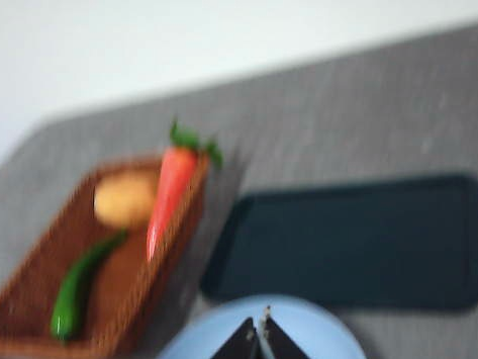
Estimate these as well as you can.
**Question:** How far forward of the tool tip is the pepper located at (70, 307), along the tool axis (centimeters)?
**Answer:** 31.7 centimeters

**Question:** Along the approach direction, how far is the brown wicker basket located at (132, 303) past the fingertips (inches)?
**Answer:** 10.0 inches

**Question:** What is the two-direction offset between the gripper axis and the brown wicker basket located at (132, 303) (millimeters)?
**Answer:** left 115 millimeters, down 132 millimeters

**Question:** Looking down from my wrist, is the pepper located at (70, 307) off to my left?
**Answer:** yes

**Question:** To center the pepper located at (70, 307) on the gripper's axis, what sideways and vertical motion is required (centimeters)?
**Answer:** left 20.1 centimeters, down 17.2 centimeters

